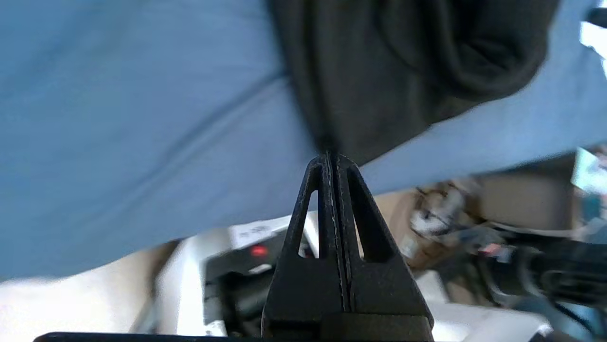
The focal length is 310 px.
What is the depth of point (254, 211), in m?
0.37
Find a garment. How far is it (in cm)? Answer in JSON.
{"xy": [403, 62], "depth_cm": 41.5}
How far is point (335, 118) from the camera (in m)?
0.37
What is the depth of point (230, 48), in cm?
32.1
